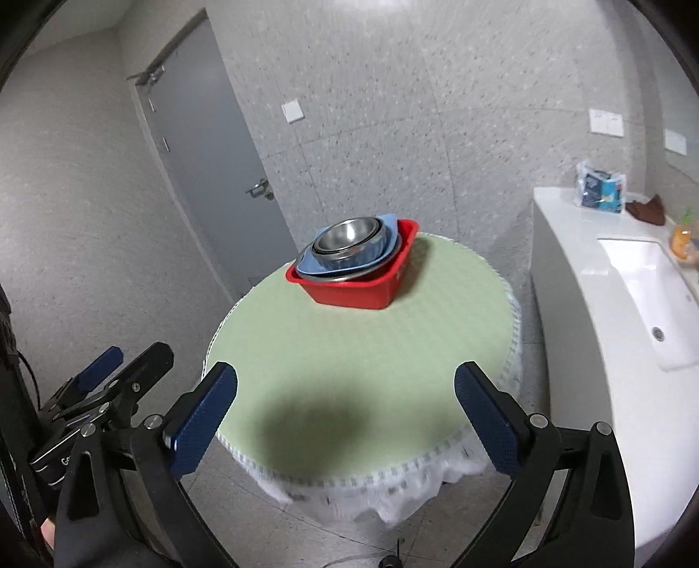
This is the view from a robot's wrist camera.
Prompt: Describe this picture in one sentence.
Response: A gripper is held near a round table with a green cover, on which a red basin holds metal bowls and a blue item, with a white sink counter to the right and a grey door behind.

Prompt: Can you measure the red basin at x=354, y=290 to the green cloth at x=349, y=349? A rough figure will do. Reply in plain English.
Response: I get 4 inches.

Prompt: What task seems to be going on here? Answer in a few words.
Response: Handling stacked bowls and basins

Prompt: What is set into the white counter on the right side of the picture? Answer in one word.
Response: Sink

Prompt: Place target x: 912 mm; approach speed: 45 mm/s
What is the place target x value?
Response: The place target x is 912 mm.

